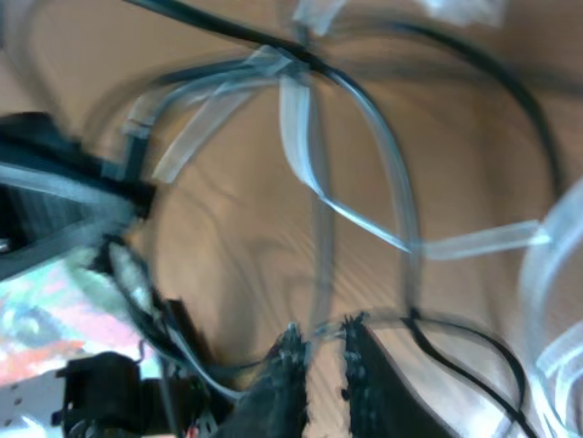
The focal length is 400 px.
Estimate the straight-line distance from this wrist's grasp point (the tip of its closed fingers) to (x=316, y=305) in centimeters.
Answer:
31.2

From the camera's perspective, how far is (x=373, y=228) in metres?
0.36

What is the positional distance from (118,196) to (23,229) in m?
0.04

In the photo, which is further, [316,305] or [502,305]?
[316,305]

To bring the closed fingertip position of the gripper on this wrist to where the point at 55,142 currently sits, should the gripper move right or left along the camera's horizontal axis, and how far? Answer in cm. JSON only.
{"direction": "left", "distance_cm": 11.4}

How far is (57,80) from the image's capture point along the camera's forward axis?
80.0cm

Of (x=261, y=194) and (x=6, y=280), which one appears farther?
(x=261, y=194)

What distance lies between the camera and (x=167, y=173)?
35.37 inches

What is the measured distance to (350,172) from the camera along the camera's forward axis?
1.350 ft

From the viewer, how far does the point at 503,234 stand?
0.876 feet

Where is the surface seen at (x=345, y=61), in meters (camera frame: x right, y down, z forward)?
(0.065, -0.189, 0.469)

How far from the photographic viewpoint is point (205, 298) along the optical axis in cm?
59.5

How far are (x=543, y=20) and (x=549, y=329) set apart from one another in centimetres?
22.5

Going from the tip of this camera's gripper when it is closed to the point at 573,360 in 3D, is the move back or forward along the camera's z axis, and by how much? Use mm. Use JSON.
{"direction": "forward", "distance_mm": 122}

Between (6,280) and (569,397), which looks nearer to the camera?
(6,280)

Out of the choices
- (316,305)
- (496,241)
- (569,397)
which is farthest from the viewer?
(316,305)

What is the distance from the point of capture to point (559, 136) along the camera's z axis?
9.98 inches

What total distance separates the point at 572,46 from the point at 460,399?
25.5 centimetres

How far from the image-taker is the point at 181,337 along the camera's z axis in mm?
588

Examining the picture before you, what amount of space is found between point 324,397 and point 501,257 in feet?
0.67

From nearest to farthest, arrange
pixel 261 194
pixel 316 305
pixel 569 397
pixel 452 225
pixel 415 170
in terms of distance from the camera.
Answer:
pixel 569 397 < pixel 452 225 < pixel 415 170 < pixel 316 305 < pixel 261 194

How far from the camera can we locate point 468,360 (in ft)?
0.87

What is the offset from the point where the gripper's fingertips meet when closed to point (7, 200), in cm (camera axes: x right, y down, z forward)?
(-12.1, -4.2, 7.2)

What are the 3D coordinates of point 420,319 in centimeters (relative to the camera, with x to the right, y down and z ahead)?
(10.1, 7.8, 30.1)

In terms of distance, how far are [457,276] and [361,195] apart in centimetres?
13.4

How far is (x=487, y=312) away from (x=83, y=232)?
9.76 inches

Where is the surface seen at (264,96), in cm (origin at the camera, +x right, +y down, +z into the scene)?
(-4.2, -19.0, 61.6)
